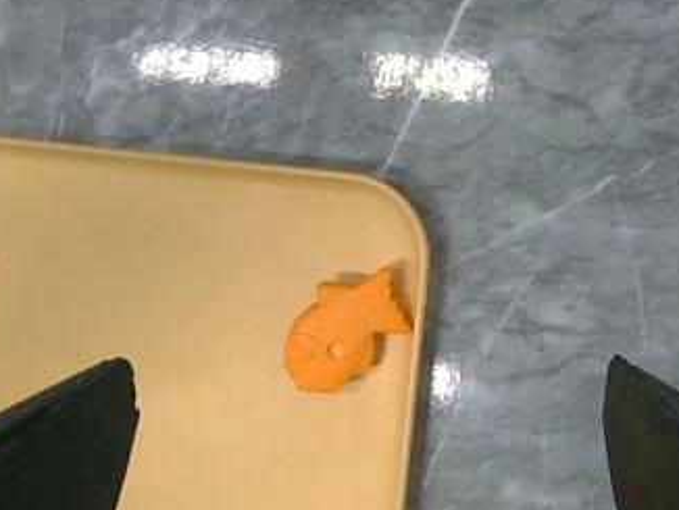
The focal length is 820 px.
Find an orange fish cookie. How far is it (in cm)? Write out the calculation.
Position in the image: (346, 336)
Edge pixels: (290, 376), (399, 278)
Apparent span = sqrt((399 - 290)**2 + (376 - 278)**2) = 147 px
Real span ~ 6.1 cm
Depth = focal length * real span / apparent span = 820 * 6.1 / 147 = 34.0 cm
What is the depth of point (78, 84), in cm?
38.0
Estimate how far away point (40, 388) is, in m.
0.406
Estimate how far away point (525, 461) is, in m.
0.341
